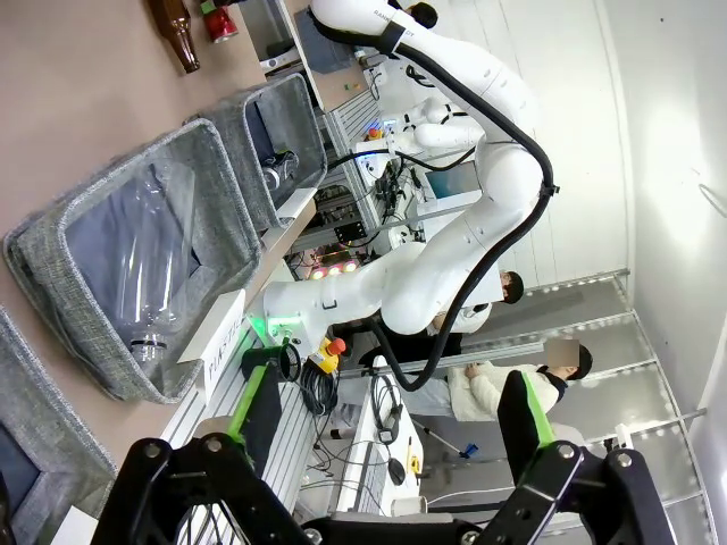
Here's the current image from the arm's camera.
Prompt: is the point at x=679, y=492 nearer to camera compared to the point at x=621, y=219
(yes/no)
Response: yes

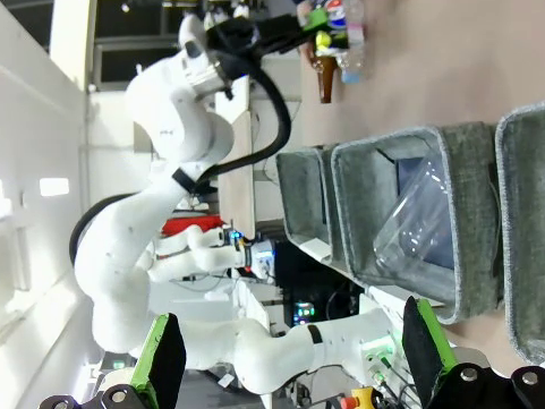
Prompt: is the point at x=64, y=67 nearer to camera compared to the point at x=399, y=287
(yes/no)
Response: no

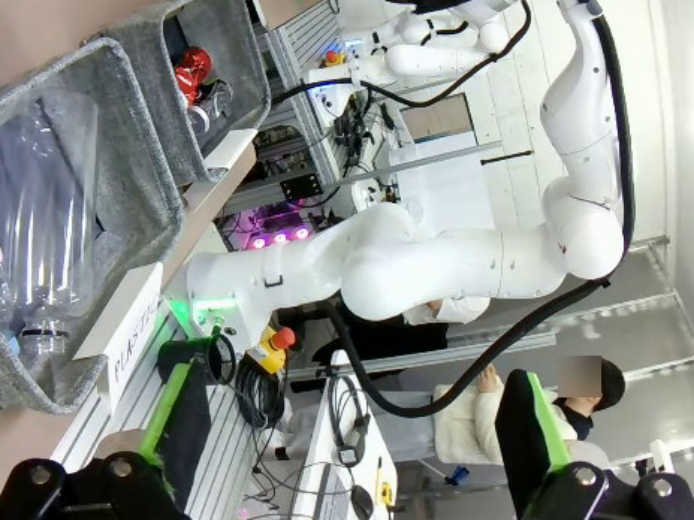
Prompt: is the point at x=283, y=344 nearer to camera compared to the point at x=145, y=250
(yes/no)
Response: no

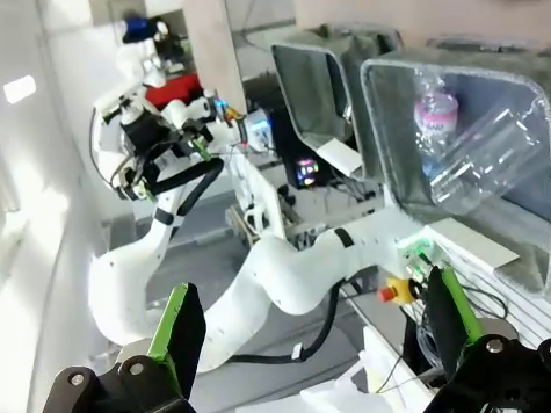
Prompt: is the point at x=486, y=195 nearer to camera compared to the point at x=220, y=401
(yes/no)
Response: yes

